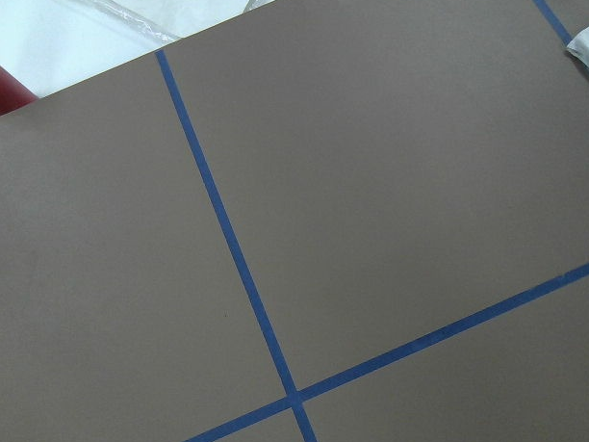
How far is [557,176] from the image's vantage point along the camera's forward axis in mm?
434

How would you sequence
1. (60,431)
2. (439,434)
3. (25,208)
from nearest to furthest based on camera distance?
(439,434) → (60,431) → (25,208)

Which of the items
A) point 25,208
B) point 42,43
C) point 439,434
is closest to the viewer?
point 439,434

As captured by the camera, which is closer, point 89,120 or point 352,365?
point 352,365

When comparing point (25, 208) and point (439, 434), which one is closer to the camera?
point (439, 434)

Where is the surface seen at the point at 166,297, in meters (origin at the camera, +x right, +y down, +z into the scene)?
(-0.124, 0.074, 0.435)

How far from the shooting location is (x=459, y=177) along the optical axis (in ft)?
1.45

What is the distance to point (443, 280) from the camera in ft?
1.37

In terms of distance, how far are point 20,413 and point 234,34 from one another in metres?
0.45

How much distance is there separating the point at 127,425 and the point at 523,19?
57.1 centimetres

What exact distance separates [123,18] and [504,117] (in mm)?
517

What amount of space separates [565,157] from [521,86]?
0.09 metres

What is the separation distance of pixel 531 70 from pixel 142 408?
509mm

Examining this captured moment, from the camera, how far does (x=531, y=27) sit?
0.48 m

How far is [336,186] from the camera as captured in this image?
17.70 inches

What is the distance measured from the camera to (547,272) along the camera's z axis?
1.351 ft

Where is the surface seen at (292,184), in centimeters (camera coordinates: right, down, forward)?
(-0.2, -3.7, 45.4)

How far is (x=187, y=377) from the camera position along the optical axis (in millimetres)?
414

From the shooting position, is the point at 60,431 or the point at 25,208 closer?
the point at 60,431

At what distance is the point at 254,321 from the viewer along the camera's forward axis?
422 mm

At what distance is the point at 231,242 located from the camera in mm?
444

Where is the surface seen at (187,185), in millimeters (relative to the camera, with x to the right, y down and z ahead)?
(-111, -37, 463)

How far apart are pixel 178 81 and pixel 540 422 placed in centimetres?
48.4
